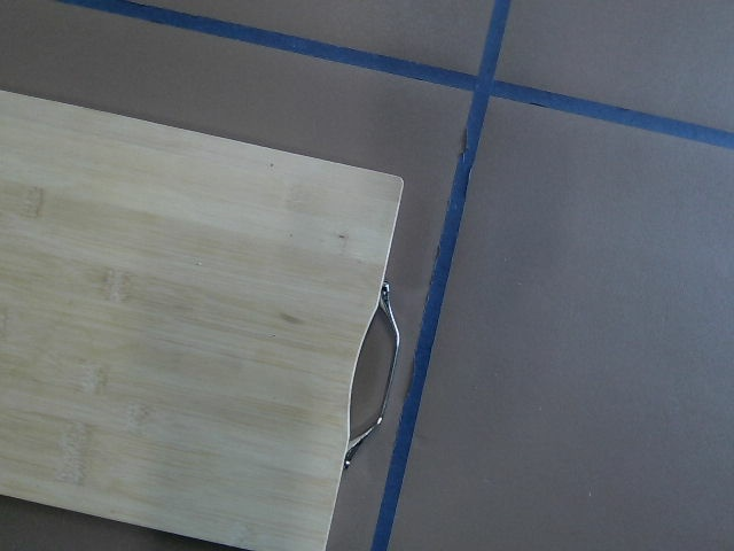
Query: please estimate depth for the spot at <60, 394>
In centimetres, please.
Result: 32.4
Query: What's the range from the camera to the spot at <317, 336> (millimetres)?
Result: 324
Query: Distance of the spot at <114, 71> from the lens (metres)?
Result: 0.339
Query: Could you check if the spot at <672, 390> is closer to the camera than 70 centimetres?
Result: Yes
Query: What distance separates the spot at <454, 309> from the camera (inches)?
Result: 13.2
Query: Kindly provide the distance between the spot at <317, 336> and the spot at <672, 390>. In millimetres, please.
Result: 228
